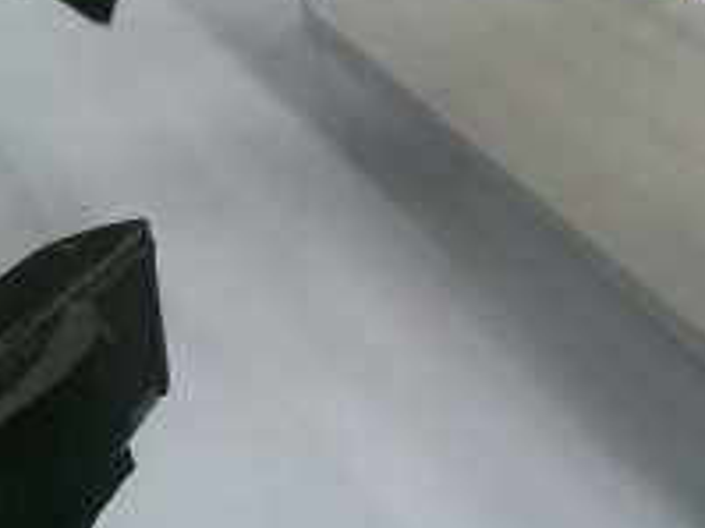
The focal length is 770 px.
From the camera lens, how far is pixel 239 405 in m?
0.277

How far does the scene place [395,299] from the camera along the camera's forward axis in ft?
0.966

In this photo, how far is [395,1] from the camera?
15.22 inches

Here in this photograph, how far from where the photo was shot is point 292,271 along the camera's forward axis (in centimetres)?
31.0

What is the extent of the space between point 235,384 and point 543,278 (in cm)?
11.9

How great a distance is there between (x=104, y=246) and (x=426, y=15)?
0.320 metres

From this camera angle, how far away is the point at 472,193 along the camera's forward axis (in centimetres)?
32.1

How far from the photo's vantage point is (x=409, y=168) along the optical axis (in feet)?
1.098

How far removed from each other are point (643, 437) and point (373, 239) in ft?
0.419

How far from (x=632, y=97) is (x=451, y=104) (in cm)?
8.0

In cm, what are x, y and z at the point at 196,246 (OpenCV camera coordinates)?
(-6.1, -0.8, 32.3)

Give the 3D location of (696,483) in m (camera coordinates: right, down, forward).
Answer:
(0.108, 0.069, 0.235)

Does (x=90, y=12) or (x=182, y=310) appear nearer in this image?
(x=90, y=12)

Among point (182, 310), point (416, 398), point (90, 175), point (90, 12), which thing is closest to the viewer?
point (90, 12)

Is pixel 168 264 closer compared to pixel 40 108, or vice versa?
pixel 168 264

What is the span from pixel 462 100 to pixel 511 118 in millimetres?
25

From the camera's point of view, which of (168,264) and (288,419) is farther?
(168,264)

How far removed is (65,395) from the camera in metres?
0.075

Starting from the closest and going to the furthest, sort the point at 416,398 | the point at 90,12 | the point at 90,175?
1. the point at 90,12
2. the point at 416,398
3. the point at 90,175

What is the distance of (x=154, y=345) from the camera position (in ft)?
0.296

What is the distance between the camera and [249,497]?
25.7 cm

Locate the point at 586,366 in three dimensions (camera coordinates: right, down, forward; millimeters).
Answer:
(82, 36, 265)

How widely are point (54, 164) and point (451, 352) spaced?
0.662ft
